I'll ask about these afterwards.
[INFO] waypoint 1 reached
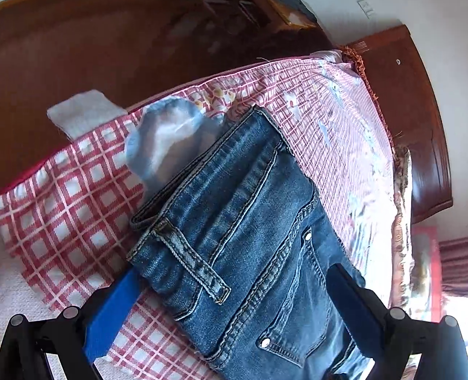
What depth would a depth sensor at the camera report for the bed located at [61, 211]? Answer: Around 82 mm.
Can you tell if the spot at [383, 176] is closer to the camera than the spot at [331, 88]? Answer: No
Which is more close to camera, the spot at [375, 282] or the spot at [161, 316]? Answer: That's the spot at [161, 316].
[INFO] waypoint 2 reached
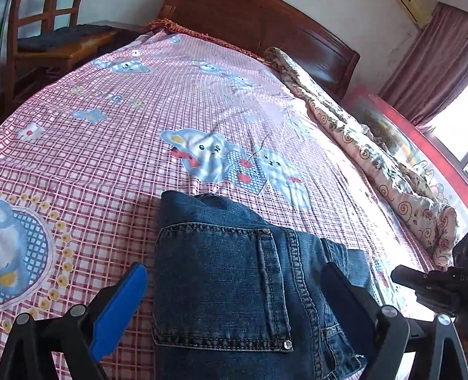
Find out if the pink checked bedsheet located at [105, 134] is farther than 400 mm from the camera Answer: No
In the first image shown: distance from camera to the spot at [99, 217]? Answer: Somewhere near 98 mm.
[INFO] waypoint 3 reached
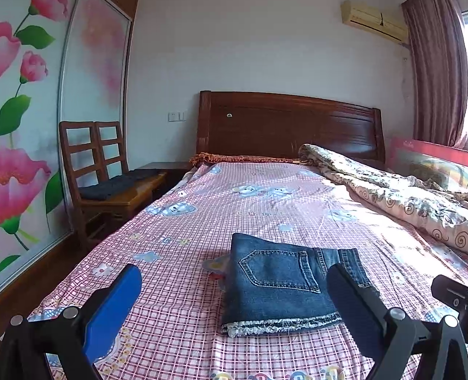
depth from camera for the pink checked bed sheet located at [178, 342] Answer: Roughly 244 mm.
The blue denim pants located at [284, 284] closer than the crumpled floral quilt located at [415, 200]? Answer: Yes
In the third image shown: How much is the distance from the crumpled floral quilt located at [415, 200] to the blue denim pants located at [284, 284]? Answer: Roughly 729 mm in a straight line.
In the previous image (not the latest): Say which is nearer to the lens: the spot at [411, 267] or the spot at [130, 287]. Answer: It looks like the spot at [130, 287] is nearer.
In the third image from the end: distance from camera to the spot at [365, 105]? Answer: 927 mm.
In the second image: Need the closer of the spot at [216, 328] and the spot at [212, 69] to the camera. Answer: The spot at [216, 328] is the nearer one.
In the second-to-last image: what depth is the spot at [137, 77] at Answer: About 486 mm.
